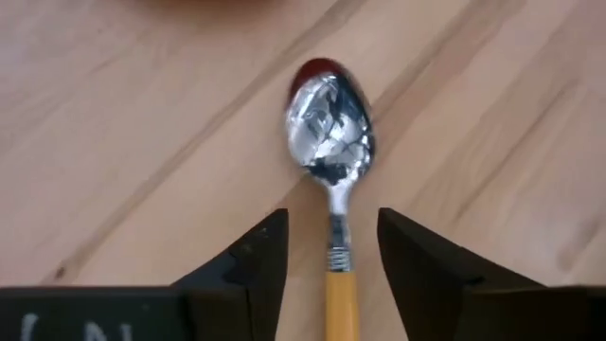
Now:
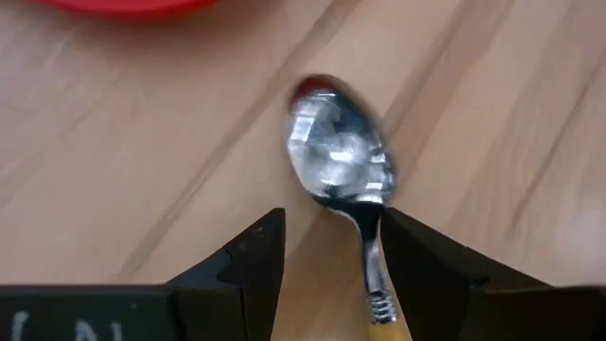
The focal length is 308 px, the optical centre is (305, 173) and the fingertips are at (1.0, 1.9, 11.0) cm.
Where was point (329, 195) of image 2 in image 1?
[314, 164]
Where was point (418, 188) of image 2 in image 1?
[390, 171]
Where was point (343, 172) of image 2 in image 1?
[330, 147]
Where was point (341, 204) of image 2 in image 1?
[323, 173]
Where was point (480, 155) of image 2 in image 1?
[447, 151]
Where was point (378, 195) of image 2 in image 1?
[355, 170]
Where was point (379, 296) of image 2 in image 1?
[339, 251]
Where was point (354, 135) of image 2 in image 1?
[345, 117]
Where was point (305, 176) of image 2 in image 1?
[296, 145]
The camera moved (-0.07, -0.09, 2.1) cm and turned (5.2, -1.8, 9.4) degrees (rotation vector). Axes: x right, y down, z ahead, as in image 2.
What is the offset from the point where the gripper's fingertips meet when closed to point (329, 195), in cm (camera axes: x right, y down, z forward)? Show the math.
In image 1: (314, 164)
Lens distortion: small
Corrected for the turn = (314, 164) rotated by (-5.2, 1.8, -9.4) degrees = (324, 190)
Disparity in x = 324 - 329 = -5 px, too small to triangulate
Depth ≈ 11.1 cm
Right of the camera = (x - centre x) × depth / focal length = (329 - 305) × 11.1 / 308 = 0.9 cm
Down from the camera = (y - centre y) × depth / focal length = (195 - 173) × 11.1 / 308 = 0.8 cm
From the fingertips = (right, down, depth) - fingertips = (0.9, 0.8, 11.1) - (1.0, 1.9, 11.0) = (-0.1, -1.1, 0.1) cm
Between the fingers? maybe
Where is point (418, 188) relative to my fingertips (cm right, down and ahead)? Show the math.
In image 1: (390, 171)
Lens distortion: small
Corrected for the turn = (390, 171) rotated by (-5.2, 1.8, -9.4) degrees = (401, 184)
Disparity in x = 401 - 418 = -17 px
Pixels from centre = 401 - 305 = 96 px
Depth = (focal length × move right - pixels from centre × move ahead) / disparity = (308 × (-0.07) - 96 × 2.1) / (-17) = (-21.56 - 201.6) / (-17) = -223.16 / (-17) = 13.1 cm
Right of the camera = (x - centre x) × depth / focal length = (418 - 305) × 13.1 / 308 = 4.8 cm
Down from the camera = (y - centre y) × depth / focal length = (188 - 173) × 13.1 / 308 = 0.6 cm
From the fingertips = (right, down, depth) - fingertips = (4.8, 0.6, 13.1) - (1.0, 1.9, 11.0) = (3.8, -1.3, 2.1) cm
Between the fingers? no
